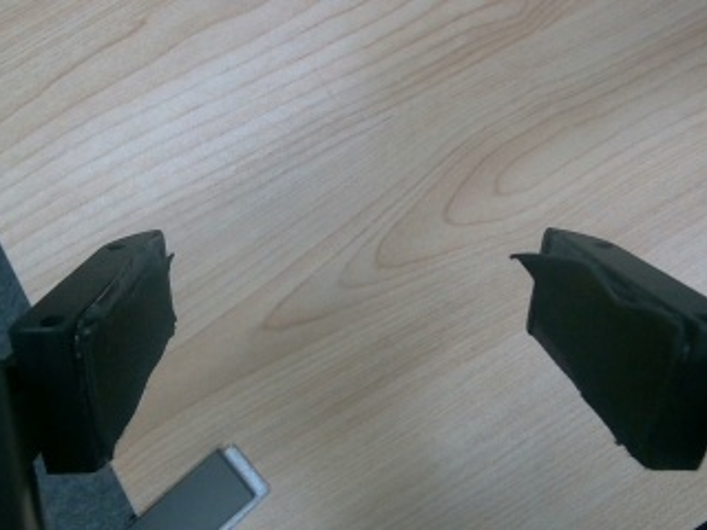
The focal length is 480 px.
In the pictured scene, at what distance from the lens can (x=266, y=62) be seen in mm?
181

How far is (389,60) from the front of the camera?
18.5cm

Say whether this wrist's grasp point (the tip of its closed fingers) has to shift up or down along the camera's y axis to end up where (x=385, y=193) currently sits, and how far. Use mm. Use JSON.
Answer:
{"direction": "up", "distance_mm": 28}

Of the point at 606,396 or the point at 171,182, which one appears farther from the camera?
the point at 171,182

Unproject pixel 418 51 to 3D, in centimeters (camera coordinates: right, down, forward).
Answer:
(2.5, -8.2, 18.6)

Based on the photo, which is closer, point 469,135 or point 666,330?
point 666,330

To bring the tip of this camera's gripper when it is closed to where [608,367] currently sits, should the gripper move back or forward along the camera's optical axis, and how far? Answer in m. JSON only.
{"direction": "back", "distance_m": 0.026}

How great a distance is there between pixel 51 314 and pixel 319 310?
0.353ft

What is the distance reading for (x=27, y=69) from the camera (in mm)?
175

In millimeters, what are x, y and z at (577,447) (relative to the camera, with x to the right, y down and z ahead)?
(77, 63, 171)

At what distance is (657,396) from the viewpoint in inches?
2.97

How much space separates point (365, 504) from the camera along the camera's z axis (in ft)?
0.535

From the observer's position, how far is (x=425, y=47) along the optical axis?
18.6 cm

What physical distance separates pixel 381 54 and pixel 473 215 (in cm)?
7.1

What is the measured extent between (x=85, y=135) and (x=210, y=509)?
5.60 inches

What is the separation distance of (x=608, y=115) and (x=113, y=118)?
0.187 metres

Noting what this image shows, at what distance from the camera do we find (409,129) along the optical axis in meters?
0.182

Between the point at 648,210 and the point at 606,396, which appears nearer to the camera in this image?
the point at 606,396

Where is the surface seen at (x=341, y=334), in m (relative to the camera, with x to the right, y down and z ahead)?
(-0.005, 0.025, 0.170)

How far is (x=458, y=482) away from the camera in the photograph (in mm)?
166

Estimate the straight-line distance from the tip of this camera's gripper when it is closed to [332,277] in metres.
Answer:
0.061

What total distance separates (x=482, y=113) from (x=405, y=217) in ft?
0.164

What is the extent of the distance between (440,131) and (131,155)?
4.57 inches

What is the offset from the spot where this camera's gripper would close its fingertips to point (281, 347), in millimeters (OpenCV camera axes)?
(-27, 27, 56)

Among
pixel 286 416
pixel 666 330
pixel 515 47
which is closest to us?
pixel 666 330

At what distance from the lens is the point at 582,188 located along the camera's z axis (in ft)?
0.602

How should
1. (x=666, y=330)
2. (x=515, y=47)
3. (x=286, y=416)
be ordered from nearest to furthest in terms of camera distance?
(x=666, y=330)
(x=286, y=416)
(x=515, y=47)
